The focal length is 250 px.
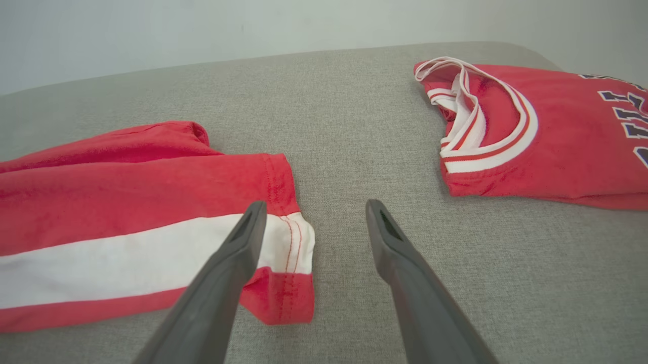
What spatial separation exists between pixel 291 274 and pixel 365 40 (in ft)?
1.859

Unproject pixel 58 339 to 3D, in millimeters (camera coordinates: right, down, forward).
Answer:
(-183, 96, 156)

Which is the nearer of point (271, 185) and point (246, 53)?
point (271, 185)

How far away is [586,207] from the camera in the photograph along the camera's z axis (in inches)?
6.91

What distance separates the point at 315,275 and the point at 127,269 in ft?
0.367

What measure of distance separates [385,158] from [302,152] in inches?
2.89

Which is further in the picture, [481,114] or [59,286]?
[481,114]

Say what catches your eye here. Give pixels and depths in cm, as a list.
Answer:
- shorts (126, 202): 15.0 cm
- jersey (557, 141): 17.3 cm

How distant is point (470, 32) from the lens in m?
0.516

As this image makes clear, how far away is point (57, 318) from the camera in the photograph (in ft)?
0.451

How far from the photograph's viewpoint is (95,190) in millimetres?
148

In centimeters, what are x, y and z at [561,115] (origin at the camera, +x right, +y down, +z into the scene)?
(18.1, -6.5, 18.2)

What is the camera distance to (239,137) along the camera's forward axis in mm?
241

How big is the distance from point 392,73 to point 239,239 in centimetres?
30.1

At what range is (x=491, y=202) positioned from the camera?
0.181 m

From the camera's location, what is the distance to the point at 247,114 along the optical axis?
0.265 meters

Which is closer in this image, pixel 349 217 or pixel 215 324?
pixel 215 324

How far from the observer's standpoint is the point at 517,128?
176 millimetres
